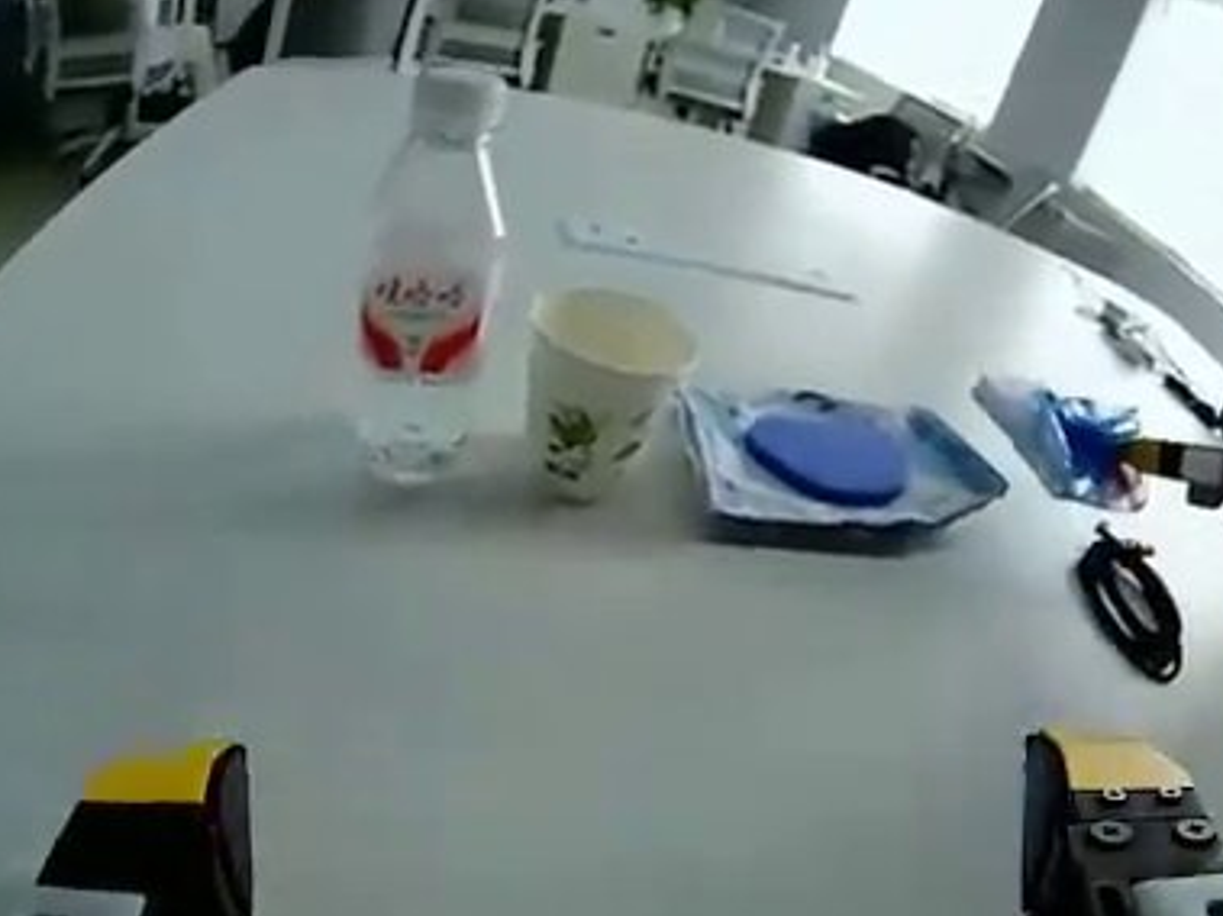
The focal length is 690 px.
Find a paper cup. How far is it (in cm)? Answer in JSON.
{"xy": [624, 375], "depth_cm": 26.7}
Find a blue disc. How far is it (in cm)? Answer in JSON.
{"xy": [830, 456], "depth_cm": 38.2}
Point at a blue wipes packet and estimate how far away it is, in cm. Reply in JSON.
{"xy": [1069, 437], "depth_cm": 35.6}
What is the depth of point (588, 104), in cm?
97.8
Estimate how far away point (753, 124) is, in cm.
319.3
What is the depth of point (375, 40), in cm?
157.1
